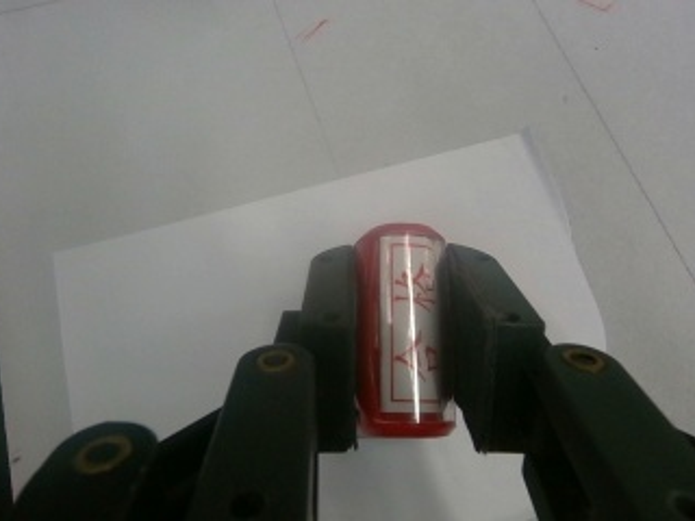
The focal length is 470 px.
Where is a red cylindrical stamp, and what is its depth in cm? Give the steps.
Position in the image: (405, 396)
Edge pixels: (403, 224), (406, 434)
Span in the image = √((406 − 403)² + (434 − 224)²) = 210 px
Real span ≈ 4.0 cm
Depth = focal length × real span / span in the image = 470 × 4.0 / 210 = 9.0 cm
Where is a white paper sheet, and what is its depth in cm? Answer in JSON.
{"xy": [177, 291], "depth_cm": 13.6}
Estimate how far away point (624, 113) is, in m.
0.160
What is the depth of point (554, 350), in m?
0.072
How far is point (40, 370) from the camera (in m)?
0.128
